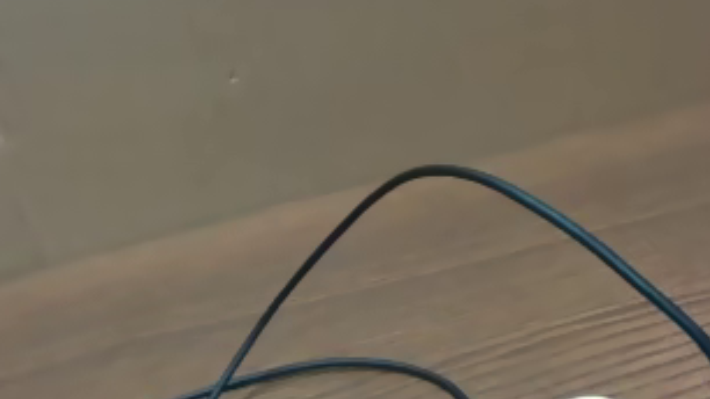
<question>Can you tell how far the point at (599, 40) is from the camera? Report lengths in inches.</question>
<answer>25 inches.</answer>
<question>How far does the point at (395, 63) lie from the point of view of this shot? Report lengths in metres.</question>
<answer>0.61 metres.</answer>
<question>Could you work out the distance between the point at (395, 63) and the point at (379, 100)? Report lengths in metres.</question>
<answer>0.03 metres.</answer>
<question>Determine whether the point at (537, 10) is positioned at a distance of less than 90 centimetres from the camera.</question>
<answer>Yes.</answer>
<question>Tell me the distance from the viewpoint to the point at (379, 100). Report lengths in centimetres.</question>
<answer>62 centimetres.</answer>
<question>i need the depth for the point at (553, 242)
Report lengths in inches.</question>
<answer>20 inches.</answer>
